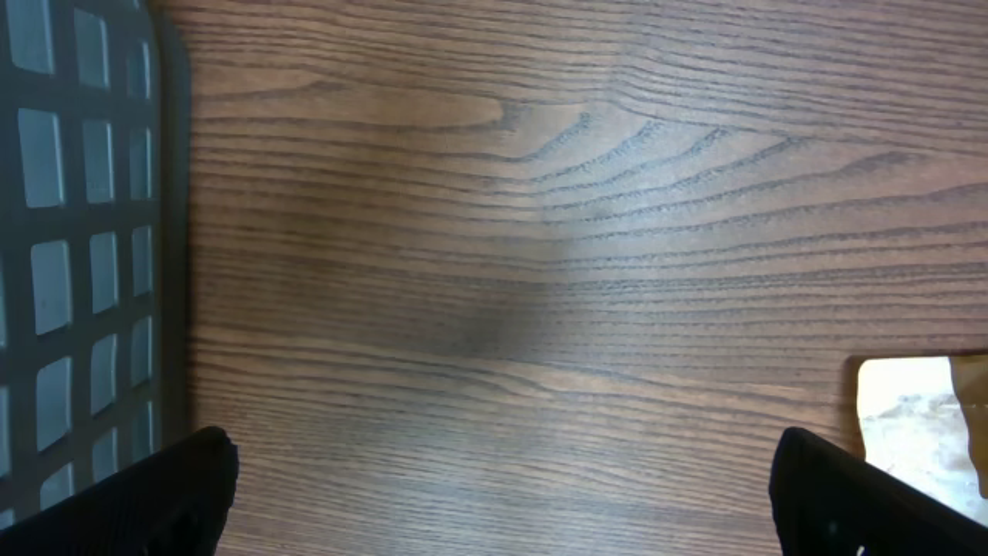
**What is the separation between the fingertips and the dark grid?**
15.6 cm.

